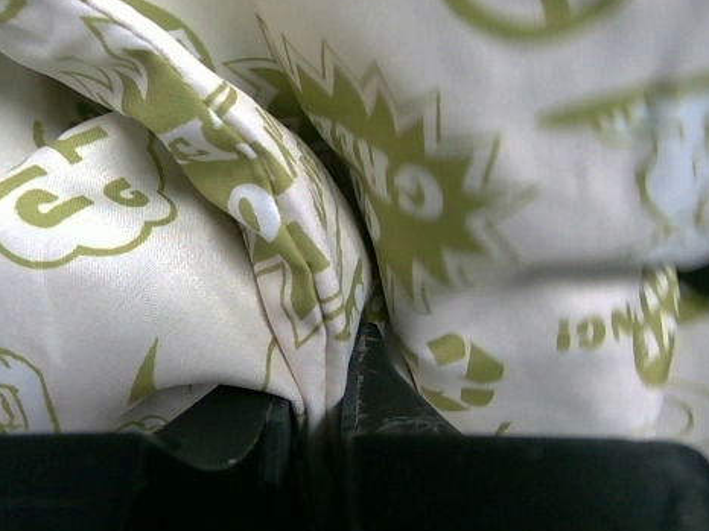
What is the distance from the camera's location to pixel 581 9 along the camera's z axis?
7.8cm

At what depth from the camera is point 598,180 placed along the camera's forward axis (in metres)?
0.093

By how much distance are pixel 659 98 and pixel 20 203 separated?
9.4 cm

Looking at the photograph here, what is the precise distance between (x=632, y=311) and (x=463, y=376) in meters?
0.034

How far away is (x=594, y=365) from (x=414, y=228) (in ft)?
0.150

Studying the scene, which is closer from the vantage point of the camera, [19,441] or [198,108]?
[19,441]

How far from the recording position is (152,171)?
94 mm

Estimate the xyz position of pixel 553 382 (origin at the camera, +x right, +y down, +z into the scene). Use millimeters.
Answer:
(38, 23, 115)

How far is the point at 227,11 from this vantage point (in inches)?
4.39

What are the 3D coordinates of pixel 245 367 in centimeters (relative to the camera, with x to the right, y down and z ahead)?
(-1.6, 1.5, 9.1)

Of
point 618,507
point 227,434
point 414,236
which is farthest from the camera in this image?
point 414,236

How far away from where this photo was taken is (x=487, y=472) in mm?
32

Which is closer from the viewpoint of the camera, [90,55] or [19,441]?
[19,441]

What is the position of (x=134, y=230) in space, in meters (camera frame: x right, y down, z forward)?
(-0.033, -0.005, 0.089)

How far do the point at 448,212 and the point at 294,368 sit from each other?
3.5cm

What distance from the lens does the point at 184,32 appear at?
10.7 cm

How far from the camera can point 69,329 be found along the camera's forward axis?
87 millimetres

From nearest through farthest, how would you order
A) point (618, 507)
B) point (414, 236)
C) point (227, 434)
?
1. point (618, 507)
2. point (227, 434)
3. point (414, 236)

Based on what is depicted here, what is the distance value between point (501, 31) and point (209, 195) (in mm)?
48

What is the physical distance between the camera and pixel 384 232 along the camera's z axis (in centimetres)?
10.5

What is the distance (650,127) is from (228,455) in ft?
0.247

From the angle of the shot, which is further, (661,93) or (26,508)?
(661,93)

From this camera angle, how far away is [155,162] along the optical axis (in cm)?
9.4
